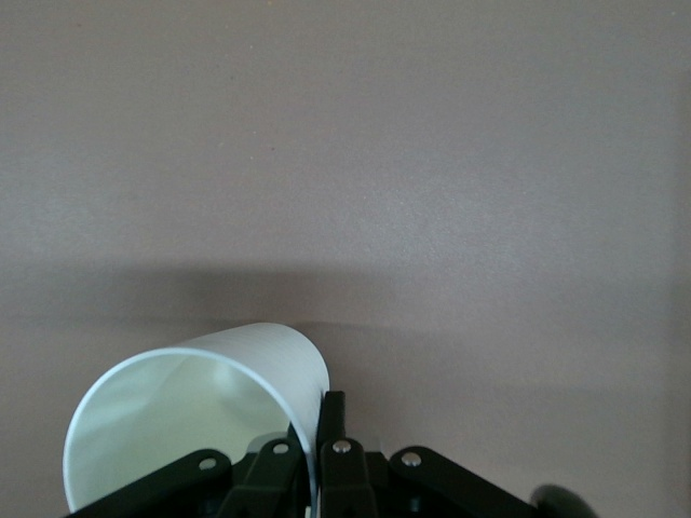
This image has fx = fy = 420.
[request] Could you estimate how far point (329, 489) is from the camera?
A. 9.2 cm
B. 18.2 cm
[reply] A
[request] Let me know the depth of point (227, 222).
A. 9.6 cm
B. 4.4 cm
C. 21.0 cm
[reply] C
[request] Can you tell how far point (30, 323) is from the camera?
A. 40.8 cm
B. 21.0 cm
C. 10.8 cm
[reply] B
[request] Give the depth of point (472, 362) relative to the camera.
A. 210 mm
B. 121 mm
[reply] A
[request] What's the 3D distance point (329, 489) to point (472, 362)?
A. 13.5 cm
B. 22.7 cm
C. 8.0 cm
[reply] A
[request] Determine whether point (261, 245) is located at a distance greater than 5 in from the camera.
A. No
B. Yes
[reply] B
